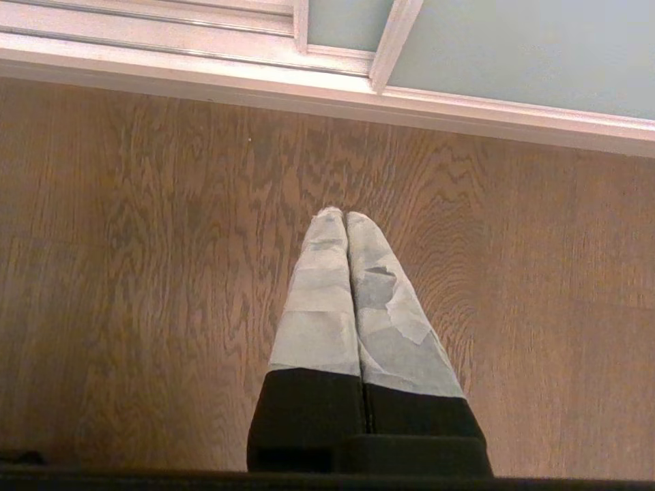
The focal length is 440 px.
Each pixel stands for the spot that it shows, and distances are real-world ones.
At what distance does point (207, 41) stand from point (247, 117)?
115mm

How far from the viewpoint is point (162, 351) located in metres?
0.60

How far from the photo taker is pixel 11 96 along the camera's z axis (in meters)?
0.61

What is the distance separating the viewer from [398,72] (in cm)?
55.1

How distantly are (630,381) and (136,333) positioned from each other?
0.74m

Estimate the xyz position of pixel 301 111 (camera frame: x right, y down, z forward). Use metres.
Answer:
(-0.040, -0.199, 0.649)

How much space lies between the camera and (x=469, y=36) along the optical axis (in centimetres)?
46.2

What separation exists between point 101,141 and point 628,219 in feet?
2.67

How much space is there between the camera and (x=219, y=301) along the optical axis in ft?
2.02

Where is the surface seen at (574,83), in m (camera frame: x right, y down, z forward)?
(0.297, -0.196, 0.543)

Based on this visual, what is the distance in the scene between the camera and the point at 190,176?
0.63m

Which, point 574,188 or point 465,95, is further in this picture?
point 574,188

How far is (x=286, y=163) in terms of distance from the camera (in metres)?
0.64

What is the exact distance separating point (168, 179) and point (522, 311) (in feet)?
1.84

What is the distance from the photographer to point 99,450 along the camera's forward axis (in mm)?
583

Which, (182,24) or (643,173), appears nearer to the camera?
(182,24)

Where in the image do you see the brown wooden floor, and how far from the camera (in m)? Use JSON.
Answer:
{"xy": [67, 273], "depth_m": 0.597}
